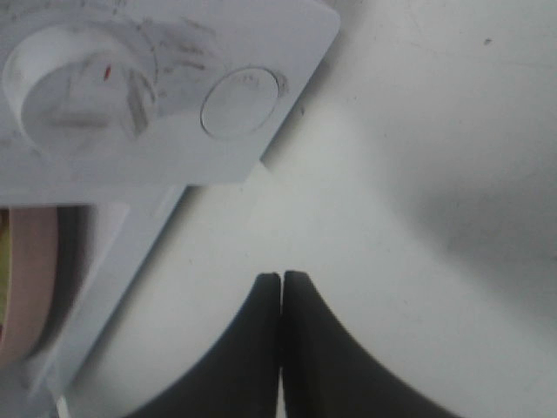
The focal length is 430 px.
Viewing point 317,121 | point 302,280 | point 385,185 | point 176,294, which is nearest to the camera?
point 302,280

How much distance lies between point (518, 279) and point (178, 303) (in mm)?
207

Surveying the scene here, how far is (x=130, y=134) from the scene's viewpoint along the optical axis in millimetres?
132

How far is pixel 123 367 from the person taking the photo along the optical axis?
33.9 cm

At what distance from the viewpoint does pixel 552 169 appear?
5.54 inches

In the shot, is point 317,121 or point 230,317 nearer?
point 317,121

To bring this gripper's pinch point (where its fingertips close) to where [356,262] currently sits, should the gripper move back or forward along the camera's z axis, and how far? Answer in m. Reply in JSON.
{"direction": "forward", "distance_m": 0.073}

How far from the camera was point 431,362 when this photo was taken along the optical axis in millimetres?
170

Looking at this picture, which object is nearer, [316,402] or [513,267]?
[316,402]

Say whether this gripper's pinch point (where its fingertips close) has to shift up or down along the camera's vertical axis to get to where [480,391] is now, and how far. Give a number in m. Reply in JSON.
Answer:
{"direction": "down", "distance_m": 0.040}

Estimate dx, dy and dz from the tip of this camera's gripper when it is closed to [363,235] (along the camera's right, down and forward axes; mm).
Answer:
(37, -12, 70)

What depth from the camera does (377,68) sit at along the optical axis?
0.18 m

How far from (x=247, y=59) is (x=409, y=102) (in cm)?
6.6

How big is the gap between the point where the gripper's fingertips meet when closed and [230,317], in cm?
14.1

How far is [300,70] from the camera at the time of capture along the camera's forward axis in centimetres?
17.8

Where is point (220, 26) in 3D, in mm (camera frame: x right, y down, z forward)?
(-19, -54, 142)

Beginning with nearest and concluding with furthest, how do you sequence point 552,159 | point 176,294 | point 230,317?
point 552,159 < point 230,317 < point 176,294

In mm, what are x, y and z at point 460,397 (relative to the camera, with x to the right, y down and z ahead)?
(68, 76, 163)

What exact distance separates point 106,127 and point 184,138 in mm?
45

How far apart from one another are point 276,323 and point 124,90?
7.5 cm

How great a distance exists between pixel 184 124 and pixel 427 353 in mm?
129

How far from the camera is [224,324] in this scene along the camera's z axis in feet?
0.84

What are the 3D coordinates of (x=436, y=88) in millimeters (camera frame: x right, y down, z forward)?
(60, -39, 166)

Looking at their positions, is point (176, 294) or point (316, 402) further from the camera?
point (176, 294)

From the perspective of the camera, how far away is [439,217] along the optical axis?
6.55 inches

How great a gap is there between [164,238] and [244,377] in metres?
0.24

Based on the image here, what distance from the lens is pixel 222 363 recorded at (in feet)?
0.24
